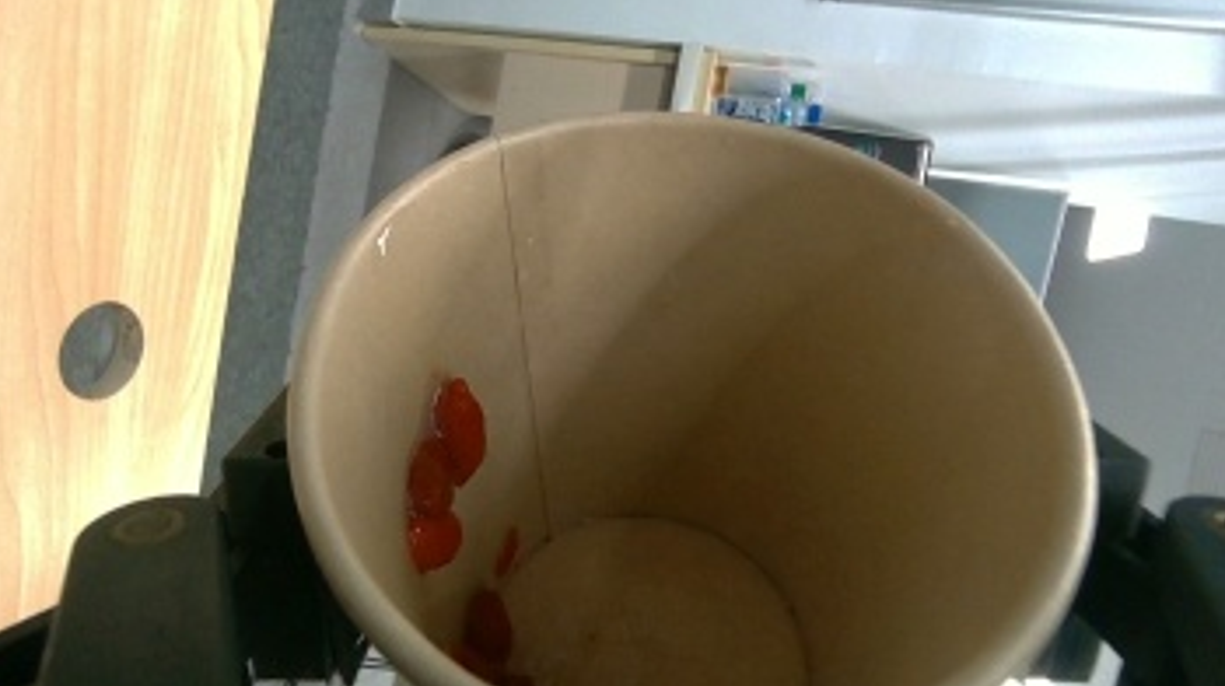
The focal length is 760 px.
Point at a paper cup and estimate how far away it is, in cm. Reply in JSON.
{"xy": [754, 348], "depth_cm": 12.0}
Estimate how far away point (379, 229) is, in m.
0.083
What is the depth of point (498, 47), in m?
1.495
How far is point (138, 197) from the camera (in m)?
0.378
